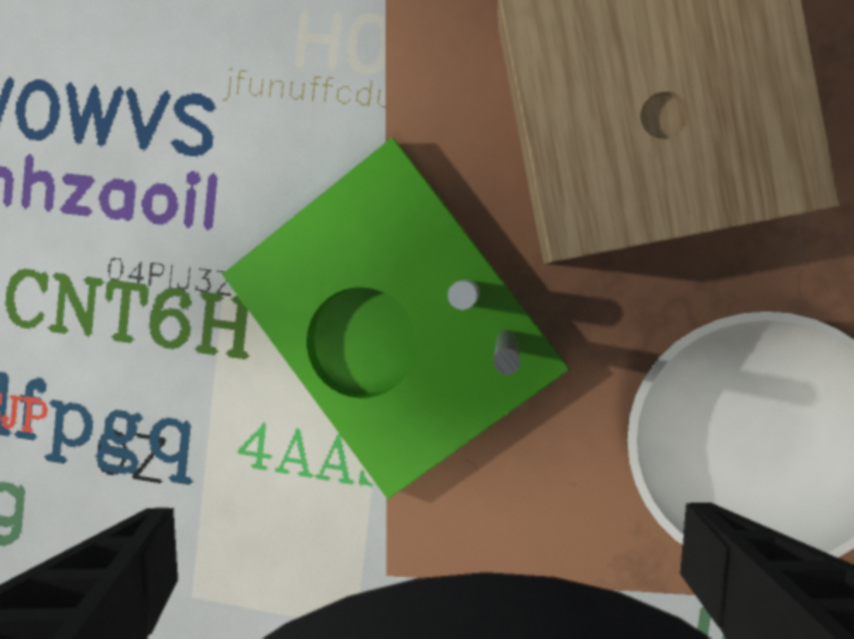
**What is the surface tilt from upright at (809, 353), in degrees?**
44°

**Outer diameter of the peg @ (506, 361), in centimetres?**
0.8cm

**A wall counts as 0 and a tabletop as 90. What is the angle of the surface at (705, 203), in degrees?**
90°

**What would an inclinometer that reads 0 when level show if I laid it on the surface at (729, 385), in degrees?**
0°

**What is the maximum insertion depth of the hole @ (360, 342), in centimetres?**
1.2cm

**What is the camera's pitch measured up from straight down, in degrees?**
7°

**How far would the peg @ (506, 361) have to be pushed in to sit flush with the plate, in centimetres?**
6.6cm

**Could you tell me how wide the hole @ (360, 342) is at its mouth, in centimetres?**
4.4cm

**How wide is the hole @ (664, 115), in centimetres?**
1.5cm

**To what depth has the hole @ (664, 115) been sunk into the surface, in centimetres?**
0.5cm

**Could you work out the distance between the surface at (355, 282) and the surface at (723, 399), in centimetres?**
14.6cm

